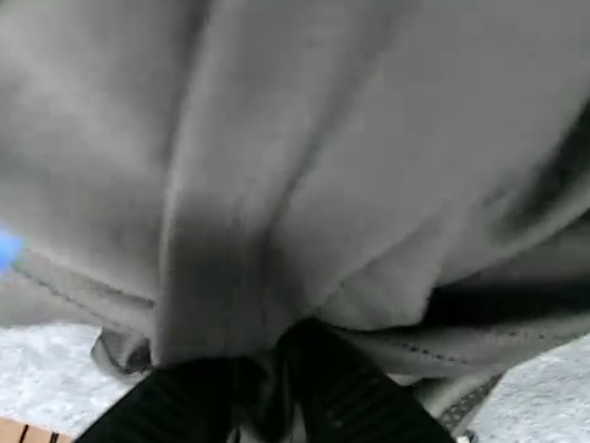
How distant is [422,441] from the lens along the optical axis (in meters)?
0.112

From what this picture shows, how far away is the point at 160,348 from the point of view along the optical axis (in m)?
0.138

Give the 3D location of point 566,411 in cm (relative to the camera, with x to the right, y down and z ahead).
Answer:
(13.1, 9.2, 26.8)

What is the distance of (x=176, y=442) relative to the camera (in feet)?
0.373

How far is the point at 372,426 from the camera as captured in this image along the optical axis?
0.380 feet

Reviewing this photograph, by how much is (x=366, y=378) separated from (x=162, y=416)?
0.156 feet

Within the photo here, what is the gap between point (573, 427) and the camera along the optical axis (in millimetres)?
280

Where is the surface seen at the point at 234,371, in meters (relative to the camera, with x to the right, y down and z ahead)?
(-0.016, 0.039, 0.144)

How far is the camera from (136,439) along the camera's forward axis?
11.3 centimetres

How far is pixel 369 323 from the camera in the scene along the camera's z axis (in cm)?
16.5

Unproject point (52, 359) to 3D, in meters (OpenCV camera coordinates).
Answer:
(-0.090, 0.051, 0.205)

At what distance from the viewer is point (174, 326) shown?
0.449 feet

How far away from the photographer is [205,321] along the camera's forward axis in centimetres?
13.9

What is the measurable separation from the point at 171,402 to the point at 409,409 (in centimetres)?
5.3
